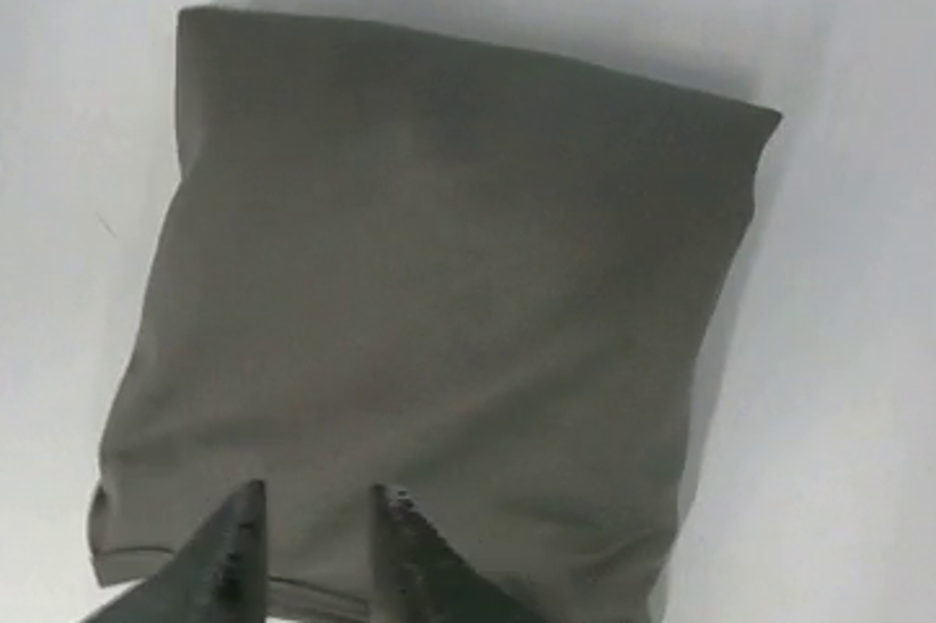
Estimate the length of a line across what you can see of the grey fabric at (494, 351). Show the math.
True span: about 17.0 cm
Edges: (149, 287), (688, 387)
Span in pixels = sqrt((688 - 149)^2 + (387 - 287)^2) = 548 px
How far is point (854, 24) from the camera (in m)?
0.27
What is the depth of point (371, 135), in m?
0.28
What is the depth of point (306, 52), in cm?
29.0
